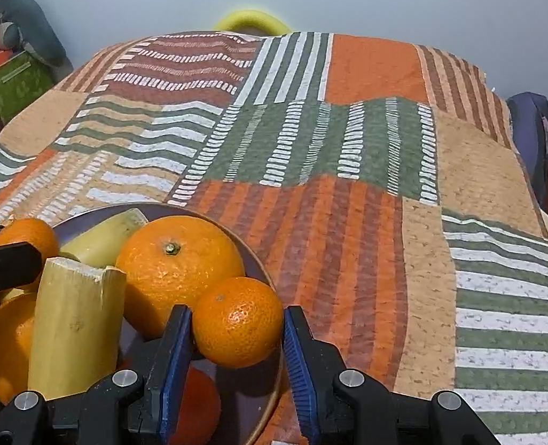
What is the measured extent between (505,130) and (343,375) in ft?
1.260

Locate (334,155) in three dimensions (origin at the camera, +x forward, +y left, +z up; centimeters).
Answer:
(25.7, -4.8, 5.3)

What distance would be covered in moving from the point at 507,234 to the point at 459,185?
2.34 inches

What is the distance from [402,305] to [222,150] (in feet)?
0.687

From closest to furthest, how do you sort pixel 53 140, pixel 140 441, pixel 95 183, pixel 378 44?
pixel 140 441 → pixel 95 183 → pixel 53 140 → pixel 378 44

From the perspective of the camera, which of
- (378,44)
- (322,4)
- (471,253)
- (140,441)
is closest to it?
(140,441)

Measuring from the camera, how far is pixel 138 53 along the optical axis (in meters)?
0.415

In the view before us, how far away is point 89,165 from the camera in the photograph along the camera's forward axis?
27.9 cm

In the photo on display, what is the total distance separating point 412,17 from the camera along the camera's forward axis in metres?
0.919

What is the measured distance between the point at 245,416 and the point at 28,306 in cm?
11.2

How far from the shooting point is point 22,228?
12.3cm

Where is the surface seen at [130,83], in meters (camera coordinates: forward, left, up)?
(0.373, 0.181, 0.184)

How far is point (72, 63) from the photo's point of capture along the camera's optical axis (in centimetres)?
121.3

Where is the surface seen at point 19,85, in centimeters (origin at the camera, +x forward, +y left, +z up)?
(104.7, 109.6, 63.1)

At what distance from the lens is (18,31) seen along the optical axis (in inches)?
37.15

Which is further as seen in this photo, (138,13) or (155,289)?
(138,13)

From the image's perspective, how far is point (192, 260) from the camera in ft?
0.467

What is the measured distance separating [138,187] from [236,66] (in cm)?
23.7

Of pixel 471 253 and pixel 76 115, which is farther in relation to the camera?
pixel 76 115

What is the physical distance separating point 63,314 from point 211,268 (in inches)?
2.70

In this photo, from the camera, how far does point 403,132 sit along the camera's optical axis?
0.881 feet

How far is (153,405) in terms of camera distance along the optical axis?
0.066m

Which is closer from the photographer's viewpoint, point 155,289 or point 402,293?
point 155,289
